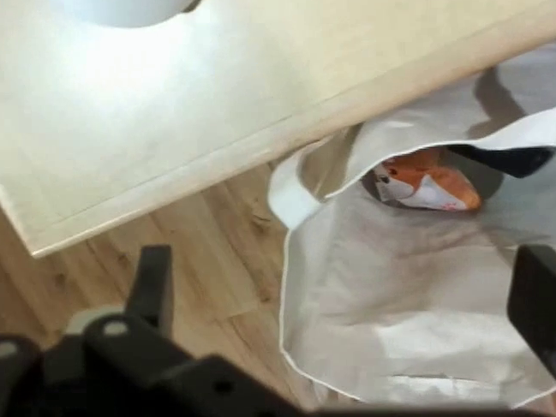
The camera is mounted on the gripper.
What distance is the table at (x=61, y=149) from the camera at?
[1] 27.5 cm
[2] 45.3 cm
[2]
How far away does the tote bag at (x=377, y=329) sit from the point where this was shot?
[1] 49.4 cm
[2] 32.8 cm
[1]
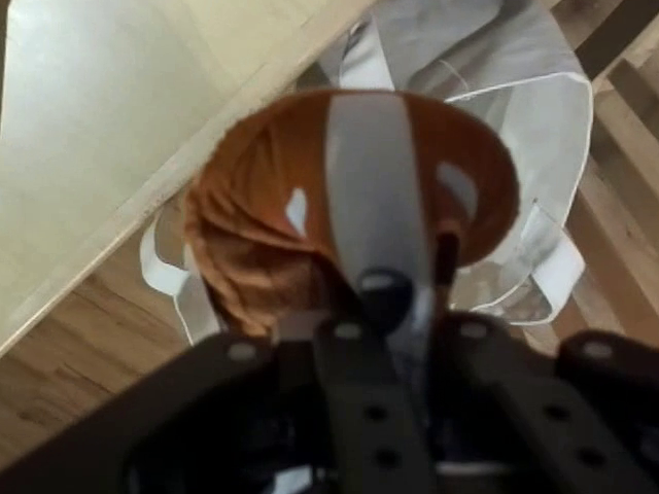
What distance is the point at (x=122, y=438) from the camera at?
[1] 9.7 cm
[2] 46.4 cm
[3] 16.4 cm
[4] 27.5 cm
[1]
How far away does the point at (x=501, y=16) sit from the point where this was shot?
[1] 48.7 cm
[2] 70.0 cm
[1]
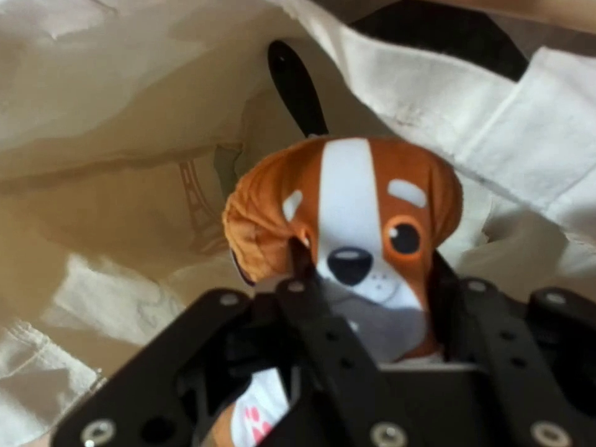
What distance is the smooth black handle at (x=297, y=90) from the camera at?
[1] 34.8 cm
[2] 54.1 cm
[1]
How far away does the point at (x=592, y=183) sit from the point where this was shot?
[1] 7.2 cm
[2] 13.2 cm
[2]
